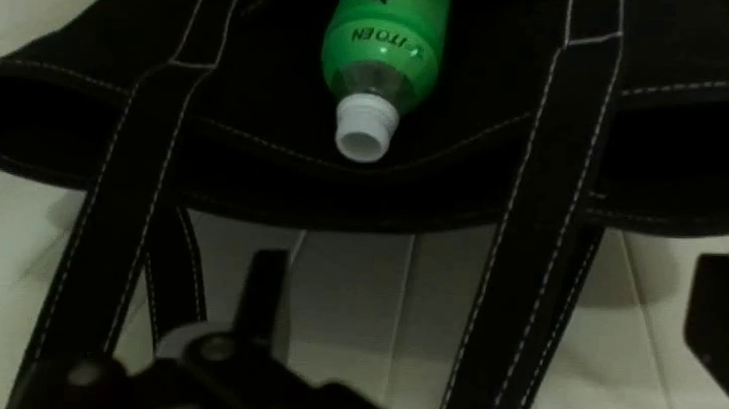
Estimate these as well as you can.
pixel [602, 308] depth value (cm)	52.3
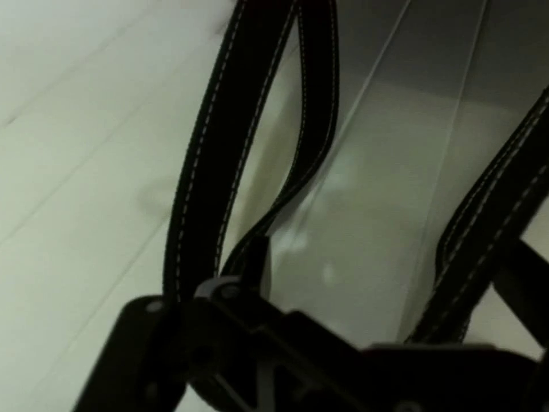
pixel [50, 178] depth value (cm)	30.8
